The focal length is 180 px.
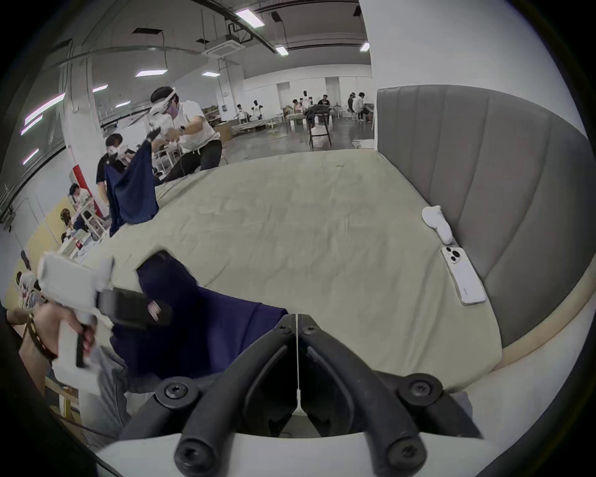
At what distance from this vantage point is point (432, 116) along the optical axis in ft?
1.09

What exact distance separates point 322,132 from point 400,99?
2566 mm

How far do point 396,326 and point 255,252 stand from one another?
342mm

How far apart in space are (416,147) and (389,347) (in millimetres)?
618

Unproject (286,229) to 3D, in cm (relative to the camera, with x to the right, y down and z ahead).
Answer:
(-3.0, -2.5, 46.7)

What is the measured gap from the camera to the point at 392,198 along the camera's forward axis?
51.7 cm

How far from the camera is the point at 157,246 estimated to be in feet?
1.66

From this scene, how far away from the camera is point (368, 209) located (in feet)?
1.60

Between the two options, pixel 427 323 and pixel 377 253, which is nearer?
pixel 427 323

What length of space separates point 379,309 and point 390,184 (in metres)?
0.49

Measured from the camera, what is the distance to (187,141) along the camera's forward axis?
1194 millimetres

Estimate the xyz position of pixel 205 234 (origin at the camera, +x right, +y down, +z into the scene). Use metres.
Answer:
(-0.293, -0.015, 0.509)

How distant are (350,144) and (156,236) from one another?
346.2 centimetres

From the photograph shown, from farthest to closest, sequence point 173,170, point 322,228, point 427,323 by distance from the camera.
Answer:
point 173,170 → point 322,228 → point 427,323

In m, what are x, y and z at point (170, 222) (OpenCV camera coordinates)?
(-0.535, -0.071, 0.616)

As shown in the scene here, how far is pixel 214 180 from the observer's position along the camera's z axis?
88.4 cm

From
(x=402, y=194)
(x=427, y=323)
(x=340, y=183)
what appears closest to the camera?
(x=427, y=323)

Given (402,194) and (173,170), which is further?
(173,170)

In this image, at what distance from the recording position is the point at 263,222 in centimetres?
50.5

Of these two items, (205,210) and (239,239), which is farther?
(205,210)

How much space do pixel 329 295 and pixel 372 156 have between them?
2.742ft

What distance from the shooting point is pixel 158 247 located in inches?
19.78

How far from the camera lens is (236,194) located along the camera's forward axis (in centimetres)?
68.3
